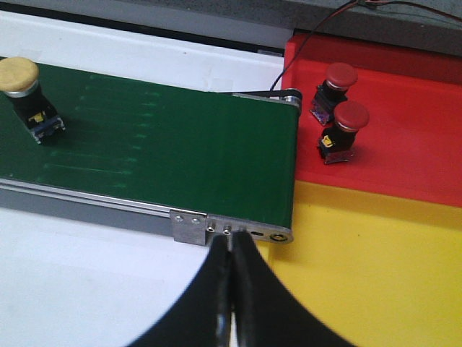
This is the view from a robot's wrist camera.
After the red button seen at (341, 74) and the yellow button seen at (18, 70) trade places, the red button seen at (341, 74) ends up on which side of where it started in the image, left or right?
Left
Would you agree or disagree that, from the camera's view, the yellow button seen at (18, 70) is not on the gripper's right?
Agree
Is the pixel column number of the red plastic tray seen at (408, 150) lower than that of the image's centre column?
No
